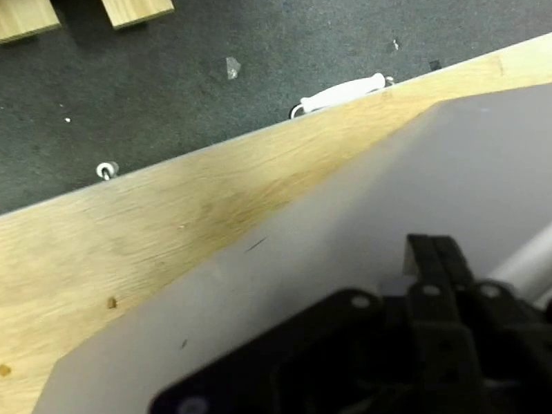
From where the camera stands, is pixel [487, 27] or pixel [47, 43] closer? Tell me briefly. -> Of pixel [487, 27] and pixel [47, 43], the one in front from the camera's view is pixel [47, 43].
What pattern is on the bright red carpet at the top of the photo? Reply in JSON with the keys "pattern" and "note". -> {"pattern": null, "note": "The surface at the top is dark grey, not bright red, and it has no clear printed pattern."}
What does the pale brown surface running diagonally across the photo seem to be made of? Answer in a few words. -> Wood, or a wood-look material
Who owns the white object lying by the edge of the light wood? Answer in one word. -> Unknown
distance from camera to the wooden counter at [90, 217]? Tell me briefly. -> The camera is separated from the wooden counter at [90, 217] by 17.1 inches.
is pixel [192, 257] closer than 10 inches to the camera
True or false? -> false
